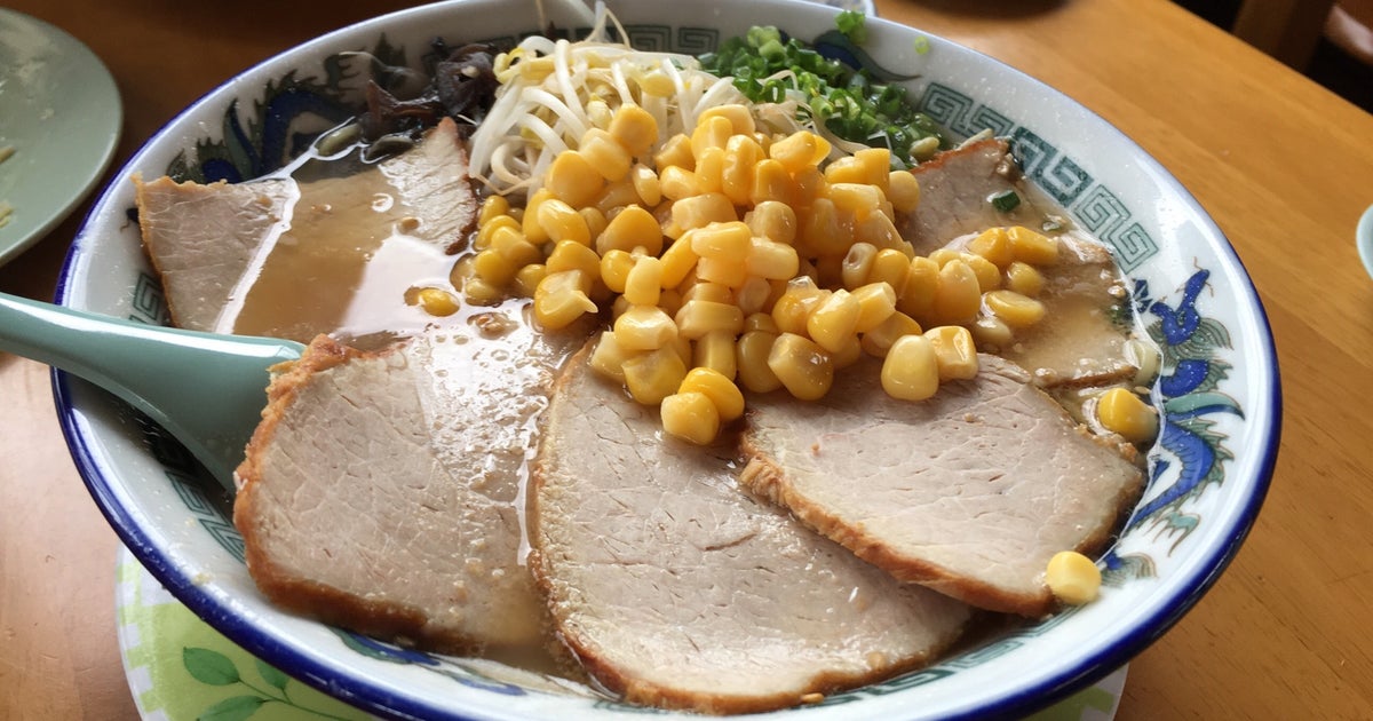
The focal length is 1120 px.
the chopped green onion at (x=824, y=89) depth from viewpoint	26.1 centimeters
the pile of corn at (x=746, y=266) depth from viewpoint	20.7 centimeters
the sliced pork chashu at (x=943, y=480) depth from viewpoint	19.1 centimeters
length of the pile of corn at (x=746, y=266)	10.9 centimeters
